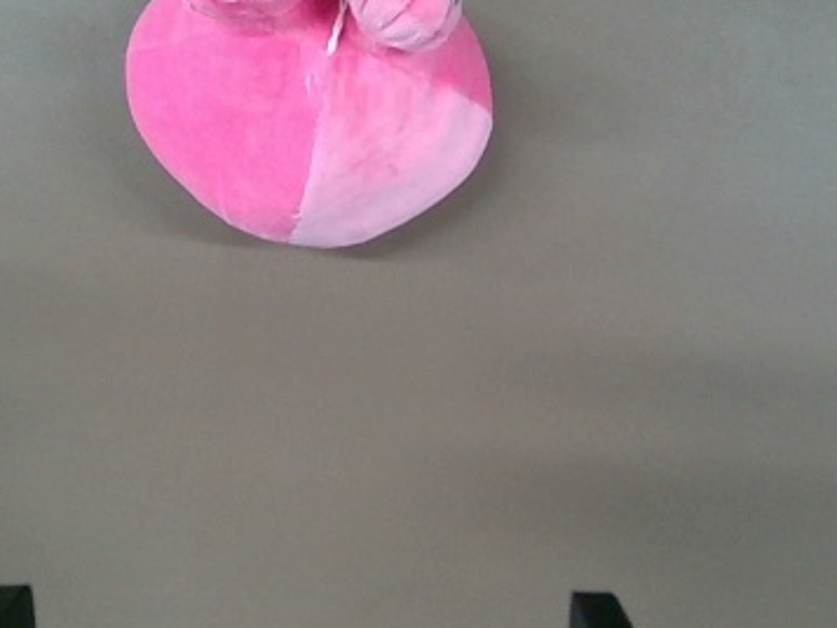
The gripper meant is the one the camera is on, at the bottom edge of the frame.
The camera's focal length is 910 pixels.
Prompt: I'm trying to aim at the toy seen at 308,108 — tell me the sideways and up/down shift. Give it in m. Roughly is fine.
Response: 0.01 meters left and 0.11 meters up

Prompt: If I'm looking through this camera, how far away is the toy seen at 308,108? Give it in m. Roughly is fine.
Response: 0.39 meters

